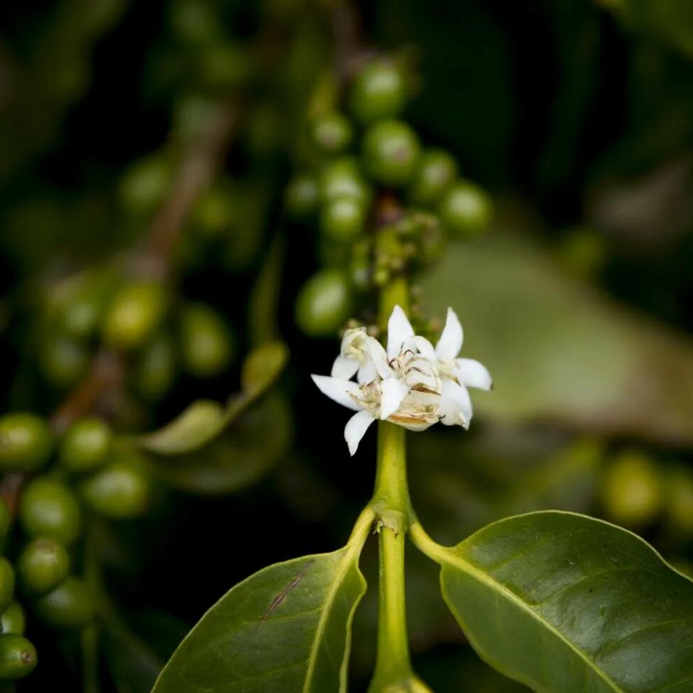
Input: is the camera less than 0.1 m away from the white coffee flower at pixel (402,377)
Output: no
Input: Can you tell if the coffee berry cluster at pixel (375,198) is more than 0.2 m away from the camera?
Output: yes
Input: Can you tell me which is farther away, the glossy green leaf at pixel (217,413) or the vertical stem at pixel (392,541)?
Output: the glossy green leaf
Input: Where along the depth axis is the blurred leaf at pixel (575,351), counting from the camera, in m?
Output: 0.349 m
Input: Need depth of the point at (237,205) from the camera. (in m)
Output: 0.353 m
